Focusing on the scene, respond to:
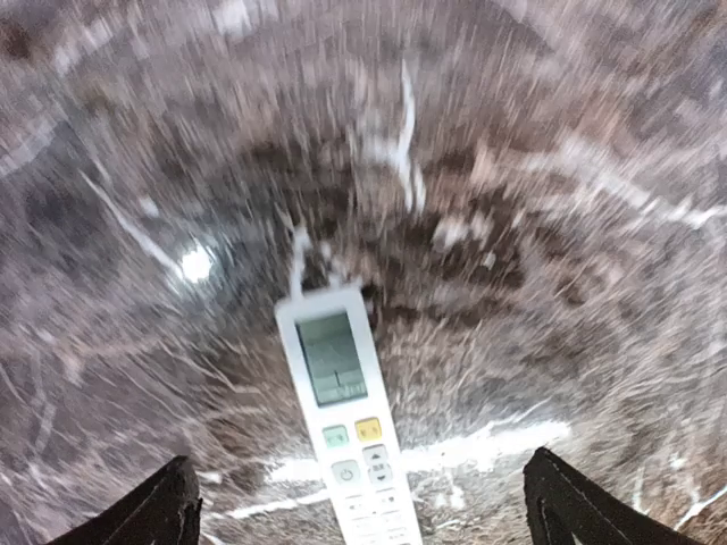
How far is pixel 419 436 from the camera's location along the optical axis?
6.81 inches

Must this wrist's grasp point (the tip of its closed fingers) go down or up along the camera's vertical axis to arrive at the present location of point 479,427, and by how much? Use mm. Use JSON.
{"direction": "down", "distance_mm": 21}

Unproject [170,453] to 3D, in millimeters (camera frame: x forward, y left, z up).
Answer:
(172, 94, -93)

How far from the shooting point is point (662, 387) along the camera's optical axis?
17.5cm

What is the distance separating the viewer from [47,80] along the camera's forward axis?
168 millimetres

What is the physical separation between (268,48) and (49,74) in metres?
0.147

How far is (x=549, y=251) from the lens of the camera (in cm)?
17.3

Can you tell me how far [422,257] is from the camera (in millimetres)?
172

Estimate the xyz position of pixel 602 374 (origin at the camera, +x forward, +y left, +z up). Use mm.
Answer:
(174, -132, -53)

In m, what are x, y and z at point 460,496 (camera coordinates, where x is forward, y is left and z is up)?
(0.174, -0.055, -0.115)

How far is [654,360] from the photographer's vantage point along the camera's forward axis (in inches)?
6.87

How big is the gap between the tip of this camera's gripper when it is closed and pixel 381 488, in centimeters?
9.7

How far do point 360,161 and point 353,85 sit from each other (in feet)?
0.128

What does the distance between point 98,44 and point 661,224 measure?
345 mm

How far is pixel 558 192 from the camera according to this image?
0.173 metres

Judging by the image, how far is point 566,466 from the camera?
0.253ft

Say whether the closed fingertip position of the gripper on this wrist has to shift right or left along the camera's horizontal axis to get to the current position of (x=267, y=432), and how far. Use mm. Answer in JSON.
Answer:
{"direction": "left", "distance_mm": 44}

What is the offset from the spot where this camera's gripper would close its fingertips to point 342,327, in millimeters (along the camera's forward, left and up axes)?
(79, 8, 30)

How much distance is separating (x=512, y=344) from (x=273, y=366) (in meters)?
0.113

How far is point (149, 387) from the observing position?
0.562ft

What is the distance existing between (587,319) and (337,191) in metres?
0.140

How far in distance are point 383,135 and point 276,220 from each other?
6.2cm
